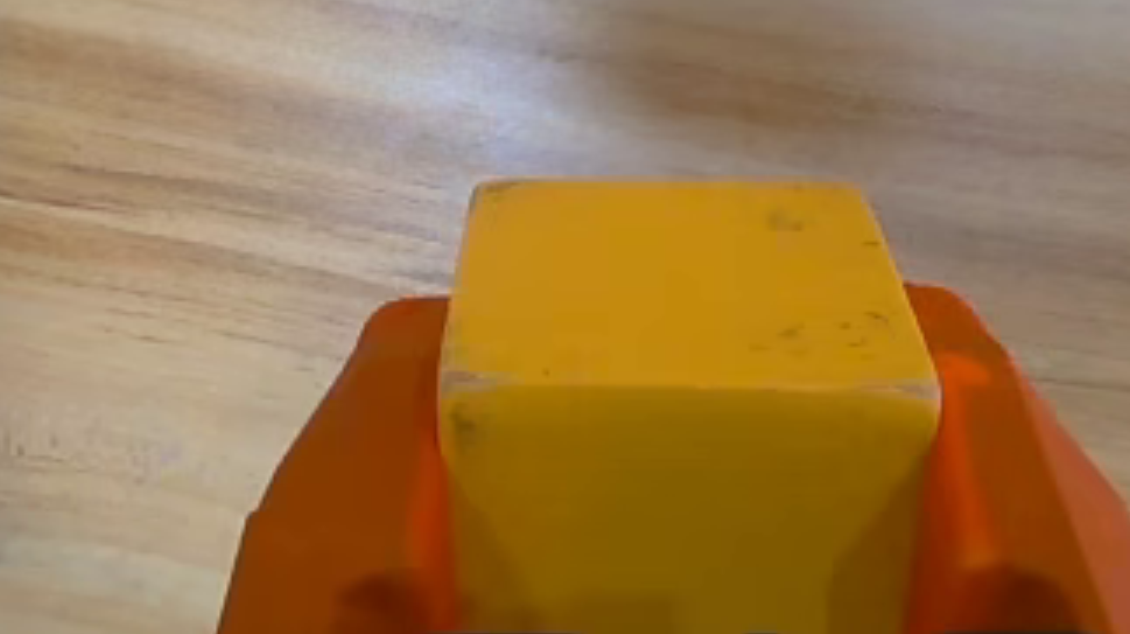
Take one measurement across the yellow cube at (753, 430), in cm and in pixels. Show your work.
Physical size ≈ 4.1 cm
Edges: (442, 430), (932, 430)
Size in the image = 932 - 442 = 490 px
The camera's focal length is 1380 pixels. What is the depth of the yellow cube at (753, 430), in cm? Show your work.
Depth = focal length × physical size / size in the image = 1380 × 4.1 / 490 = 11.5 cm
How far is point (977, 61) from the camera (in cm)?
21.1
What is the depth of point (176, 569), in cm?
25.6
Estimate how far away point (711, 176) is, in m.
0.221
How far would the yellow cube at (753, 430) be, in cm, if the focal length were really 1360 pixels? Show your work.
Depth = focal length × physical size / size in the image = 1360 × 4.1 / 490 = 11.4 cm
